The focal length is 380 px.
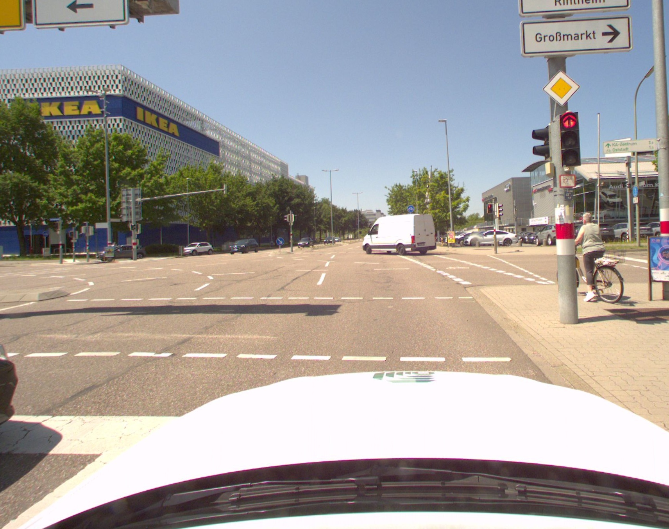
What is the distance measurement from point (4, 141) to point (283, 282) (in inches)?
2104

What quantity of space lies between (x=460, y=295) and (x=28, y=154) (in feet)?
196

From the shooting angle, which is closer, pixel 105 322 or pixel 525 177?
pixel 105 322

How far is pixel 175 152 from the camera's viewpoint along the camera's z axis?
255 ft

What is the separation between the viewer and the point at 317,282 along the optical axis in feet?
38.2

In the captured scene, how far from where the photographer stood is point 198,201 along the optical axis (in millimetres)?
57361

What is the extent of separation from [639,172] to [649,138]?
130ft

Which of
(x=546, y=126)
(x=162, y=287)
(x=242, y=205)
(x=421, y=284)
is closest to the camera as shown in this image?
(x=546, y=126)

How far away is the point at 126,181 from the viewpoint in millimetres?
48198

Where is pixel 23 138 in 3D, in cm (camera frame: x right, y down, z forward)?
(-3630, -1502, 5109)

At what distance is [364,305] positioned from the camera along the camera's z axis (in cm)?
783

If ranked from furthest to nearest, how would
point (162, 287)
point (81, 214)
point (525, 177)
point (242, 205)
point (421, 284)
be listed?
point (525, 177) > point (242, 205) > point (81, 214) > point (162, 287) > point (421, 284)

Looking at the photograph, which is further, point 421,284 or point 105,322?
point 421,284

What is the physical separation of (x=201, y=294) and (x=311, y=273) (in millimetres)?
4543

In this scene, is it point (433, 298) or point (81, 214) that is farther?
point (81, 214)

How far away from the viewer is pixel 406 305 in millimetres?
7543

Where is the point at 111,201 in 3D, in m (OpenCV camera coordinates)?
(-24.64, -7.29, 47.65)

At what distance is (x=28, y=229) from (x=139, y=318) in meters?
63.8

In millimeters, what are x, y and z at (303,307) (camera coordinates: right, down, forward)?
(-553, 822, 7908)

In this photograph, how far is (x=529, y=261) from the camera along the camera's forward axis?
50.4 feet

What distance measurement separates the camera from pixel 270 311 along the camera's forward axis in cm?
767

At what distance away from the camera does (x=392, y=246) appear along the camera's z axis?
23872 millimetres

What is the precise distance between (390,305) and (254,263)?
14775mm
